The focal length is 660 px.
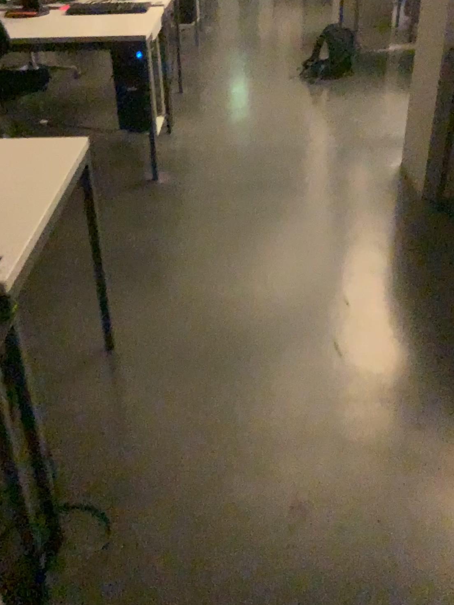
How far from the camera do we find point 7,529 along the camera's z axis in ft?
5.01

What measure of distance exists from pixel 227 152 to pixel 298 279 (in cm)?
144

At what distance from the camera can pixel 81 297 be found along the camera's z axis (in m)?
2.51

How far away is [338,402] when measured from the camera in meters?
2.00

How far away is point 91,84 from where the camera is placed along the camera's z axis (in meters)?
4.88

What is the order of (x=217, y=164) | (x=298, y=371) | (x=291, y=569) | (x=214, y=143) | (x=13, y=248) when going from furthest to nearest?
(x=214, y=143) → (x=217, y=164) → (x=298, y=371) → (x=291, y=569) → (x=13, y=248)

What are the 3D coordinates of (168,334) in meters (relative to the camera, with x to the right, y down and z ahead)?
(-0.20, 0.11, 2.29)

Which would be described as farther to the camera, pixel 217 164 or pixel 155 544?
pixel 217 164

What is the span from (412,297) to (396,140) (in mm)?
1776

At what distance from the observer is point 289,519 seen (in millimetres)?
1645

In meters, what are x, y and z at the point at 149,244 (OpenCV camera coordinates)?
(-0.33, -0.25, 2.84)

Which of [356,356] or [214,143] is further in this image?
[214,143]

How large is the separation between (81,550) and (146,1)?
122 inches

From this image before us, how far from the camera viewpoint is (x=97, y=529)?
1.63 meters

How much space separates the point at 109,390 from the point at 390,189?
6.29 feet

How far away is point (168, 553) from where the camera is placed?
5.15ft

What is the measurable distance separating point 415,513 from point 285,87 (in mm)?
3798

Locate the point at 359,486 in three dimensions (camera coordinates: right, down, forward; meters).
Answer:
(0.34, 0.47, 1.73)

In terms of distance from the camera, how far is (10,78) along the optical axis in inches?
133

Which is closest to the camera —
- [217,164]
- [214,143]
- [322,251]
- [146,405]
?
[146,405]

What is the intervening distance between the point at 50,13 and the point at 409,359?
2.63 metres

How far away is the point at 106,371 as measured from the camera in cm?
212
